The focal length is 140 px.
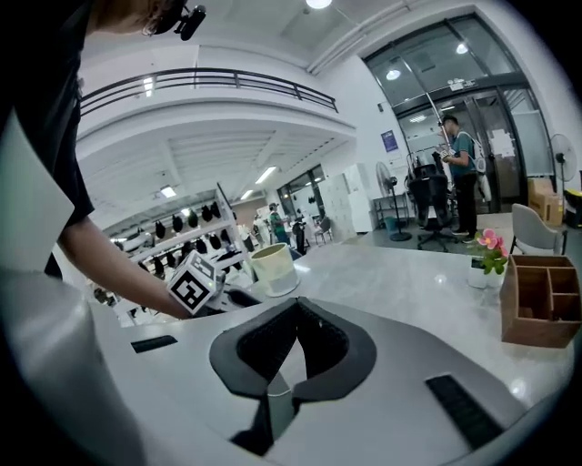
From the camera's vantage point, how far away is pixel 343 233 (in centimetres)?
388.0

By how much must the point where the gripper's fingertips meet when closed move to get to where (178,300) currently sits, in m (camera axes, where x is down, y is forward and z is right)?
(0.061, 0.064, -0.191)

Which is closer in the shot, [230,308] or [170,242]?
[230,308]

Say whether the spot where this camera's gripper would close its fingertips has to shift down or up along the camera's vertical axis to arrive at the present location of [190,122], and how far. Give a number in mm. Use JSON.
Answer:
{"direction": "up", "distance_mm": 1284}

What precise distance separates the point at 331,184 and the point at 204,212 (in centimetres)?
311.7

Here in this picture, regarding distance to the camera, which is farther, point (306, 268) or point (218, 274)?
point (306, 268)

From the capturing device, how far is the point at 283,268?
0.552 meters

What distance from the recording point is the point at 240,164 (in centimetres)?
323.0

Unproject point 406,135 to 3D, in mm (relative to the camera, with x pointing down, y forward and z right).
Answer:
(-2183, 2235, 2420)

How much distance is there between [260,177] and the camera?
3.946m

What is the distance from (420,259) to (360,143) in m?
3.587

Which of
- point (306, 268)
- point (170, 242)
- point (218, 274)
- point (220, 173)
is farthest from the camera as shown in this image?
point (220, 173)

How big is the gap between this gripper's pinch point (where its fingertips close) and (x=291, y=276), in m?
0.494

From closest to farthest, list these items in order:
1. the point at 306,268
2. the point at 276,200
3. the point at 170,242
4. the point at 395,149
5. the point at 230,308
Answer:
the point at 230,308 < the point at 306,268 < the point at 170,242 < the point at 395,149 < the point at 276,200

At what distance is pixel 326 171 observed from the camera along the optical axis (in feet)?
13.248

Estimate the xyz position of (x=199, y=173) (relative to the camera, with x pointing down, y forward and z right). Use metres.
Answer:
(-1.396, 2.719, -2.359)

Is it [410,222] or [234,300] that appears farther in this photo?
[410,222]

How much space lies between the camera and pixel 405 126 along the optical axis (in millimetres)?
2160

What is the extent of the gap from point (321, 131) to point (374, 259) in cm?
274.1

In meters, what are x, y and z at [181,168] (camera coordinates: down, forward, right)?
(-1.285, 2.152, -2.384)

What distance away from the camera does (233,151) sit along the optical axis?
249.2 centimetres

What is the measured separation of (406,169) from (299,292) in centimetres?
336.6

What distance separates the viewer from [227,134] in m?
1.885

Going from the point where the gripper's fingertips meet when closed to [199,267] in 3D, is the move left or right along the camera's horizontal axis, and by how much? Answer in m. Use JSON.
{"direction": "left", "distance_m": 0.167}

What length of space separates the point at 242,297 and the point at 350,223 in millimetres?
3638

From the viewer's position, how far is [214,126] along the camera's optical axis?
1.336 metres

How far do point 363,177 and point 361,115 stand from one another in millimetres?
1622
